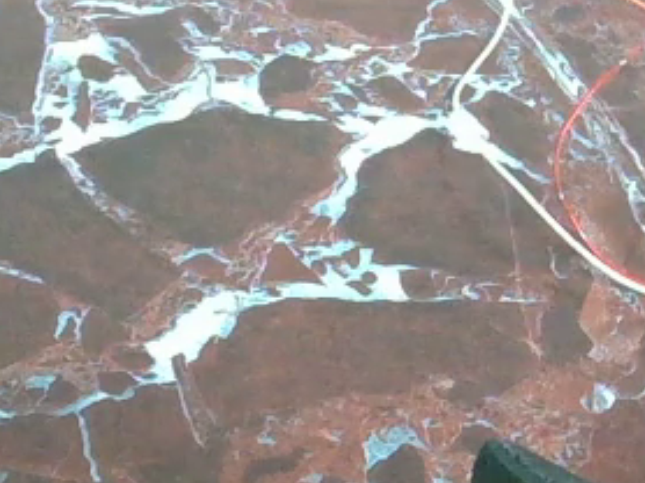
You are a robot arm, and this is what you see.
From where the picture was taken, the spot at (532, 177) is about 32.7 centimeters away.
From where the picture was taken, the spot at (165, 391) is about 23.9 centimeters away.
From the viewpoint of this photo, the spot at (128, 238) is 26.8 centimeters away.
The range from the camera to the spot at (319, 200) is 29.6 centimeters.
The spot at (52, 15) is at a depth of 32.2 centimeters.
